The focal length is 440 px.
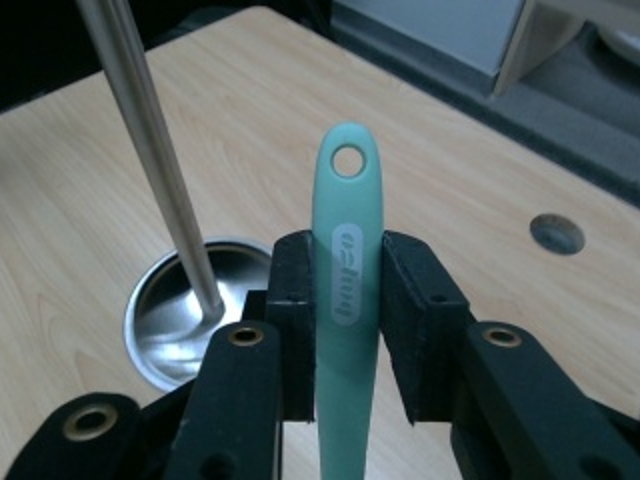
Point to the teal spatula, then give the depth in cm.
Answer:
[347,271], 10.0 cm

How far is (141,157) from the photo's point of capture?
0.214 m

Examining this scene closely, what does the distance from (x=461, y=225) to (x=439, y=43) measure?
4.493ft

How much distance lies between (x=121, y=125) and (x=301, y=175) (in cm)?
22.8

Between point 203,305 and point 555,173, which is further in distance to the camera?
point 555,173

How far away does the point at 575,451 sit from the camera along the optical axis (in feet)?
0.159

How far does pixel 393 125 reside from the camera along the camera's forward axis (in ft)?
1.664

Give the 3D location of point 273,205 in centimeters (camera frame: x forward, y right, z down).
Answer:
(42.9, -4.7, -3.5)

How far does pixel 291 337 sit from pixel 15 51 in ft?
5.379

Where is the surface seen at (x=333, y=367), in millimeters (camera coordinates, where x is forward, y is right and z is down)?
(112, 3, 33)

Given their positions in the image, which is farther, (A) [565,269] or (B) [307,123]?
(B) [307,123]

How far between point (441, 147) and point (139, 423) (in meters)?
0.474

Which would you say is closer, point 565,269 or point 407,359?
point 407,359

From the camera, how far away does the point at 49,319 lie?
0.351 m

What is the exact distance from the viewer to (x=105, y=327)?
348mm

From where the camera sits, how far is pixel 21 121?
505mm

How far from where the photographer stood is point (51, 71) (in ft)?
4.594

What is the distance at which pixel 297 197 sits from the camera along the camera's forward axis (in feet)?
1.431
